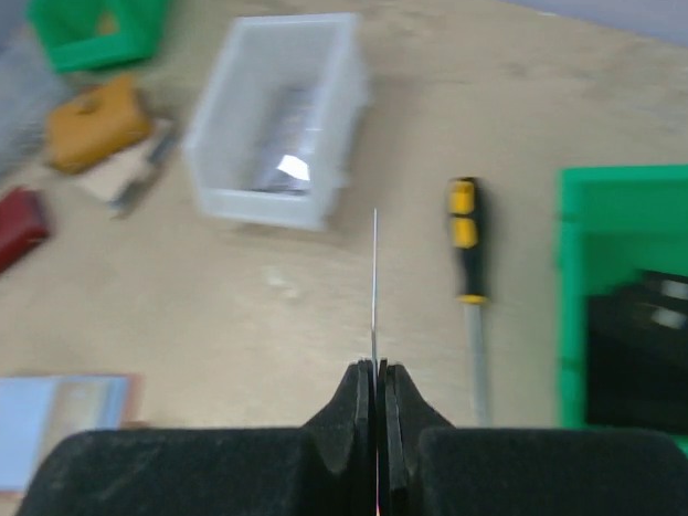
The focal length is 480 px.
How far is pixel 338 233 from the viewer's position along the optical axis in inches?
16.68

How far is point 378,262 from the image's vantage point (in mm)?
400

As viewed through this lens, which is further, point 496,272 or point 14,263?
point 14,263

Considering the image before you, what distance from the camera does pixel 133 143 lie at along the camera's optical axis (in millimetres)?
518

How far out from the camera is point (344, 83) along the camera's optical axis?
40.5cm

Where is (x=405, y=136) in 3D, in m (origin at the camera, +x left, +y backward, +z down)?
(-0.057, -0.438, -0.111)

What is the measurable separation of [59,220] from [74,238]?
38 mm

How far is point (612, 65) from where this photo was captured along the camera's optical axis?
393 millimetres

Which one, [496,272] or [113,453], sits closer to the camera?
[113,453]

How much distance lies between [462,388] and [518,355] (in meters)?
0.047

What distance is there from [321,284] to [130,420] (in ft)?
0.663

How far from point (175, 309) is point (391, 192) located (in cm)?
22.5

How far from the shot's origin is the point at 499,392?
330 mm

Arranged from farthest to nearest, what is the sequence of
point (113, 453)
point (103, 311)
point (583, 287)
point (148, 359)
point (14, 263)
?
point (14, 263) → point (103, 311) → point (148, 359) → point (583, 287) → point (113, 453)

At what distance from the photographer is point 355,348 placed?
380 mm

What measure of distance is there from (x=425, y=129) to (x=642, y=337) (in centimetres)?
24.8

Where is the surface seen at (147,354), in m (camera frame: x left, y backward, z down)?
(0.176, -0.446, 0.087)

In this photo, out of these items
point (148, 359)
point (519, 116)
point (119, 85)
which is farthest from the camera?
point (119, 85)

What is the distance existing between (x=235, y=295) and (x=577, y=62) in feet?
1.198

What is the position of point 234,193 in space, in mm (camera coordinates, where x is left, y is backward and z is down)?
(92, -418, -54)

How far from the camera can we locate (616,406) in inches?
11.55

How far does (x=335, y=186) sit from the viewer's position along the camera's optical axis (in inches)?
16.45

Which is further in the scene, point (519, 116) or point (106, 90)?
point (106, 90)
